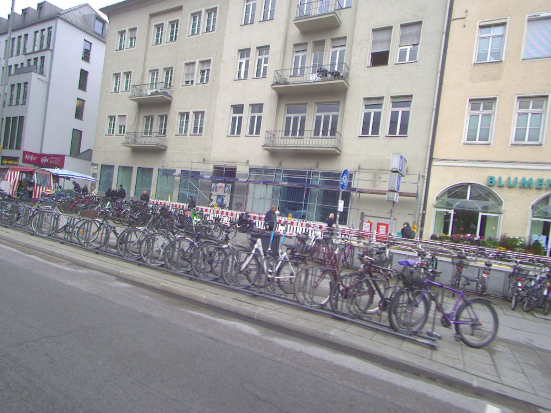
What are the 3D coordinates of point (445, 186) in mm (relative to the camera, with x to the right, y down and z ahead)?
(8750, -1002, 17979)

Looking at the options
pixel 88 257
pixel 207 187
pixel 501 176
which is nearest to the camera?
pixel 88 257

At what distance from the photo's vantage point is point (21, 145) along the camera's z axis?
35.5 meters

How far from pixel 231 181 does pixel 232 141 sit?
9.44 ft

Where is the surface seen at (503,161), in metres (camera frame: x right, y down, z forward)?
(10.90, -2.05, 16.85)

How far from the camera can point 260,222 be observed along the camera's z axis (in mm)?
23116

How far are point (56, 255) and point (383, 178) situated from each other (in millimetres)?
16591

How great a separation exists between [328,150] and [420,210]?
600 cm

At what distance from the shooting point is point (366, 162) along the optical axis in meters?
20.0

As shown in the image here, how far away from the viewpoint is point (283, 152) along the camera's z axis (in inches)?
887

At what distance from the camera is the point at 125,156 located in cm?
3021

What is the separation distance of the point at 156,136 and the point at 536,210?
26.5m

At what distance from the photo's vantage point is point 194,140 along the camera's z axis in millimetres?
26412

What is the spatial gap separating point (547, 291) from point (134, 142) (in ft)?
97.6

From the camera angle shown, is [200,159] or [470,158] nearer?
[470,158]

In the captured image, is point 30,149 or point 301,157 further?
point 30,149

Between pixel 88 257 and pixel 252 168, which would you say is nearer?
pixel 88 257

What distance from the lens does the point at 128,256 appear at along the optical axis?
803cm

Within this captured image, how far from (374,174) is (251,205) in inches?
344

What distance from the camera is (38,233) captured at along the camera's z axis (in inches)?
346

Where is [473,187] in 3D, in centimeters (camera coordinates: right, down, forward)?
(1069, -100, 1892)

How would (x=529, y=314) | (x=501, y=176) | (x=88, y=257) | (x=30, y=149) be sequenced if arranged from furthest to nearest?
(x=30, y=149) → (x=501, y=176) → (x=529, y=314) → (x=88, y=257)

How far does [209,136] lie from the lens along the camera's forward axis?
84.3 feet
